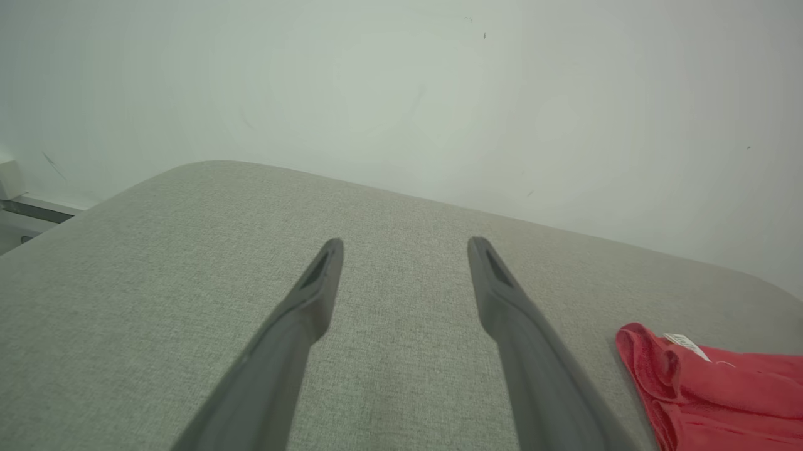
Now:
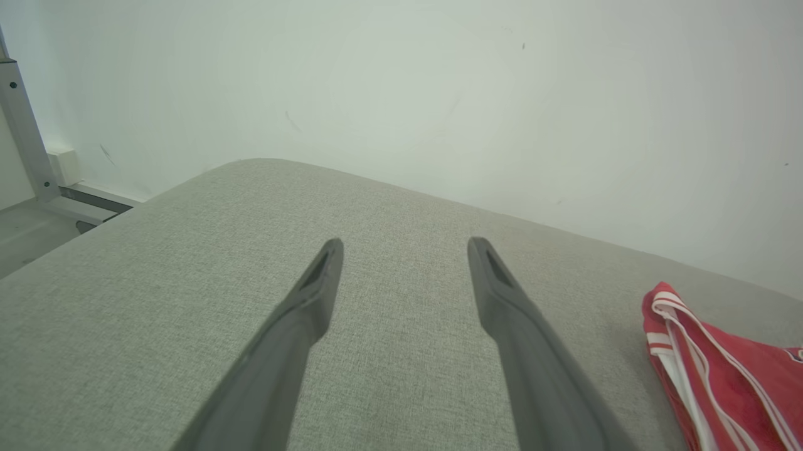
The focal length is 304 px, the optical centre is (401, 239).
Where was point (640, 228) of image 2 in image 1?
[609, 216]
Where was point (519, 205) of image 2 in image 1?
[489, 199]
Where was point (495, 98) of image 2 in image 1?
[458, 89]
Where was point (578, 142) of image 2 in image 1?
[544, 132]
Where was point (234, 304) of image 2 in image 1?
[159, 329]
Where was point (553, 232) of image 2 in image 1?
[521, 225]
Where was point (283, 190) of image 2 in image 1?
[230, 195]
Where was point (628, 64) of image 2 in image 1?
[590, 51]
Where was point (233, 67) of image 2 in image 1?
[179, 63]
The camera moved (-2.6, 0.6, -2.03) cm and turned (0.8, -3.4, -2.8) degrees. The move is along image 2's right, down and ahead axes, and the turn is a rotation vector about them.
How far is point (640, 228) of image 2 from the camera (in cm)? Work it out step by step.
In image 1: (609, 216)
Lens distortion: small
Corrected for the turn = (609, 216) rotated by (-0.8, 3.4, 2.8) degrees = (637, 230)
Disparity in x = 637 - 640 = -3 px, too small to triangulate
Depth by eye ≈ 62.6 cm
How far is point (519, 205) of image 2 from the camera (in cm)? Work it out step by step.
In image 1: (489, 199)
Lens distortion: small
Corrected for the turn = (489, 199) rotated by (-0.8, 3.4, 2.8) degrees = (511, 207)
Disparity in x = 511 - 519 = -8 px, too small to triangulate
Depth by eye ≈ 63.9 cm
